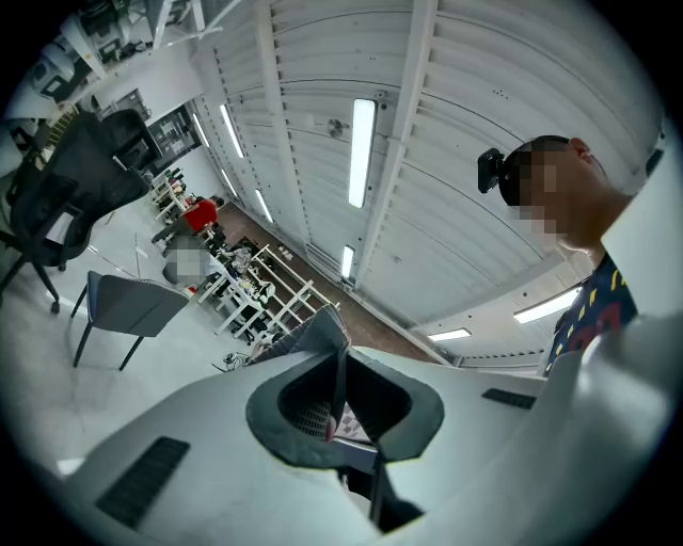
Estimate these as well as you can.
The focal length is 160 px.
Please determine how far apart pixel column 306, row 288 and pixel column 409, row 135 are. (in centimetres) About 401.4 centimetres apart.
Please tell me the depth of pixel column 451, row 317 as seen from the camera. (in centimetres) Estimated at 262.3 centimetres.
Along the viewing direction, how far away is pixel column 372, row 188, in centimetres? Roughly 208.4 centimetres from the viewpoint.
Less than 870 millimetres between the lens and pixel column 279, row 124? no
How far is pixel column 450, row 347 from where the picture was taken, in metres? Looks like 3.759 metres.
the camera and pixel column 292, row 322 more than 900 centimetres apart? no
